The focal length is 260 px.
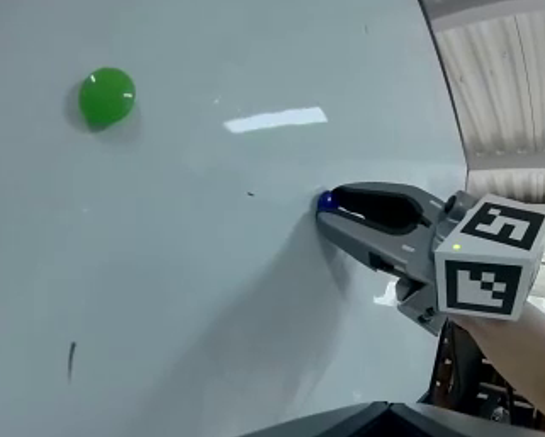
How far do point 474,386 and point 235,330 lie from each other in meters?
1.710

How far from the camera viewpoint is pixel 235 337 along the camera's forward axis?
0.643ft

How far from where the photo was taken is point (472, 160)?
2.411 m

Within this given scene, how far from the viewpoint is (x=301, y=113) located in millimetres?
244

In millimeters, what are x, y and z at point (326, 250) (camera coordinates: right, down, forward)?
(57, 34, 276)

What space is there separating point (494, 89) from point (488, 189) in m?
1.909

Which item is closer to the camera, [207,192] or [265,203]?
[207,192]

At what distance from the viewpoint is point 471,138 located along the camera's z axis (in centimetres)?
221.5

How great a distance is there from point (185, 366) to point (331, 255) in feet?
0.599

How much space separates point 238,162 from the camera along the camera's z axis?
201mm

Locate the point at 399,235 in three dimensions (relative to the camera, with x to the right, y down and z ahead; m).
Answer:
(0.104, 0.011, 0.196)

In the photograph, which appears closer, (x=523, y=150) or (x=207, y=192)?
(x=207, y=192)

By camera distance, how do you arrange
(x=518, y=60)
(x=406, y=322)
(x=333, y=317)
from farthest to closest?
(x=518, y=60) > (x=406, y=322) > (x=333, y=317)

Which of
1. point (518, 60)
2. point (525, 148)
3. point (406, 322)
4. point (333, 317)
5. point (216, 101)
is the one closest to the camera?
point (216, 101)

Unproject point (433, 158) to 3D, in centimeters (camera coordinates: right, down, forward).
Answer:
(36.4, -16.0, 53.2)

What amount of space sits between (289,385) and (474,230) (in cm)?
22.7

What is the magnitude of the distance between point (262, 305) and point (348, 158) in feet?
0.637

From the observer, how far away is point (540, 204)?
90.73 inches

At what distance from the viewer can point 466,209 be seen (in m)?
0.159

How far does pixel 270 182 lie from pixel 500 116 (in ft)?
8.880

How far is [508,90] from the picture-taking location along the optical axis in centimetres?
147.9

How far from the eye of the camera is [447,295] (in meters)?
0.142

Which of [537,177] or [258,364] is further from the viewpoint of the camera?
[537,177]
